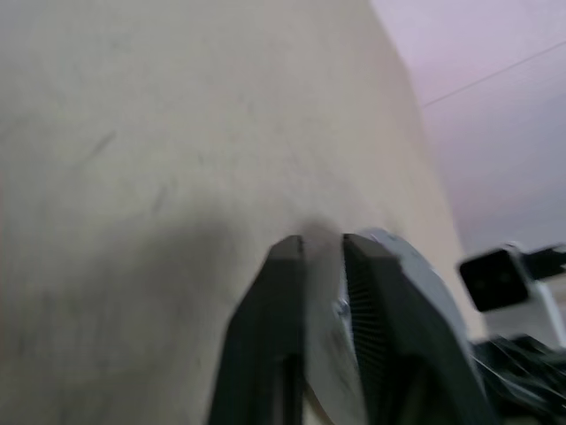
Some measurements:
Need depth of the spot at pixel (72,206) from the camera. Answer in centimetres. A rough figure will do. Reply in plain English.

Around 8cm.

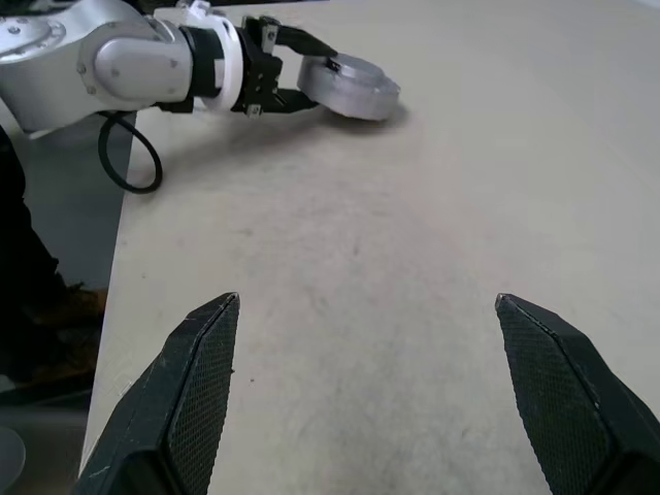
Need depth of the spot at pixel (351,394) from the camera. Answer in centimetres. A rough figure will do. Reply in plain English.

Around 19cm.

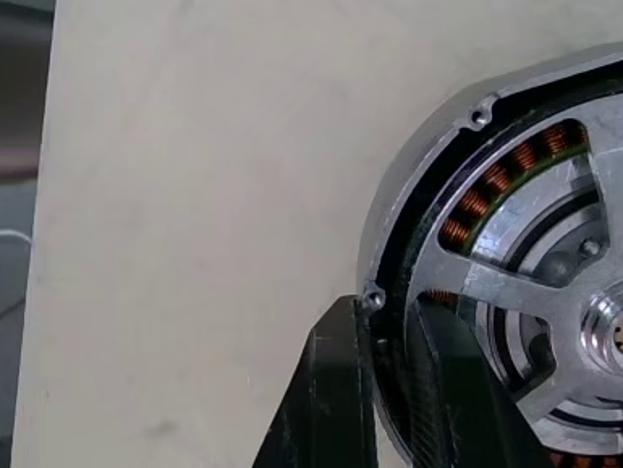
Need depth of the spot at pixel (248,131) from the camera. Answer in centimetres. A rough figure will do. Reply in plain English.

Around 14cm.

